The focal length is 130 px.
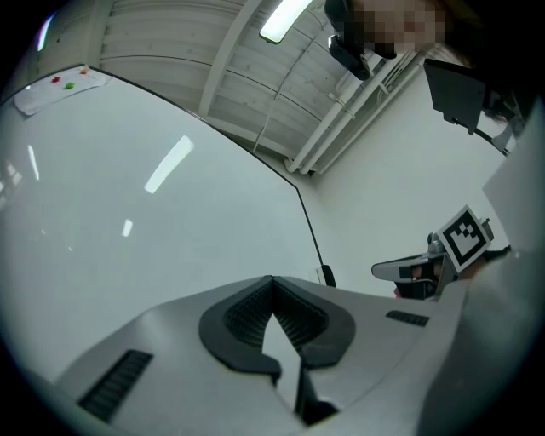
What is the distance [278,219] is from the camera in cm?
43.1

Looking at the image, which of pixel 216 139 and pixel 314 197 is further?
pixel 314 197

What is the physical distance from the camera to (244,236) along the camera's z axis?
0.961 feet

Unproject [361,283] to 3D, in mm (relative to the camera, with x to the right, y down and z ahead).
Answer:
(866, 634, 1025)

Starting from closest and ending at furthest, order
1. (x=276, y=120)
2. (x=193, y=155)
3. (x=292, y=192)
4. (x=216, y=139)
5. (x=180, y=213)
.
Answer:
(x=180, y=213), (x=193, y=155), (x=216, y=139), (x=292, y=192), (x=276, y=120)

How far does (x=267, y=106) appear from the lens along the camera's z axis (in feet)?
4.022

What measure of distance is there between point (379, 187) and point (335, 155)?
732 millimetres

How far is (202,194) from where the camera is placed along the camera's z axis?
0.840 ft

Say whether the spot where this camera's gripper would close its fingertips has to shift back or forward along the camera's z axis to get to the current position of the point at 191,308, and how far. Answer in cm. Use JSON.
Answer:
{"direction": "back", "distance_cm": 5.4}

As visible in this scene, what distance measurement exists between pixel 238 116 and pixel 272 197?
143.5 cm

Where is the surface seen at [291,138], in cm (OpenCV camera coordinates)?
(26.7, -111.0, 160.7)

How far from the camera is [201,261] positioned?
0.642ft

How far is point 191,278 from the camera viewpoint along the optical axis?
6.69 inches

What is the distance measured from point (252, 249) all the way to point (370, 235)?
1276mm

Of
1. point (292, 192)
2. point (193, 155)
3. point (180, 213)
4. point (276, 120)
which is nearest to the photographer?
point (180, 213)

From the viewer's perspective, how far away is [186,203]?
0.723 feet

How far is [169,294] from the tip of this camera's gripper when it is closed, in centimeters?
16.4

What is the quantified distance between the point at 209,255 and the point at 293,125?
1.828 metres

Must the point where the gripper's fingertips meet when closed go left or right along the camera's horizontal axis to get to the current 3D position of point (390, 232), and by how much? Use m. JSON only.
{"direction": "right", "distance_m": 1.050}

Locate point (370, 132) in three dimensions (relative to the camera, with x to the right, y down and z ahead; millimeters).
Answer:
(1191, -1049, 1170)

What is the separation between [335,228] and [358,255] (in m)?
0.400

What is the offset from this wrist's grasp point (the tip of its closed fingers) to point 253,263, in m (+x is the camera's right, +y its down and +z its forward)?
(-0.050, 0.048, 0.164)

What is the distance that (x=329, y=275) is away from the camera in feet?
1.398

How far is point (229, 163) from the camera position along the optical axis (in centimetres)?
38.1

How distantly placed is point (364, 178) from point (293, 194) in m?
1.119

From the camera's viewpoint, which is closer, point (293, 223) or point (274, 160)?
point (293, 223)

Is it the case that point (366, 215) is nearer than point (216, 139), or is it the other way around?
point (216, 139)
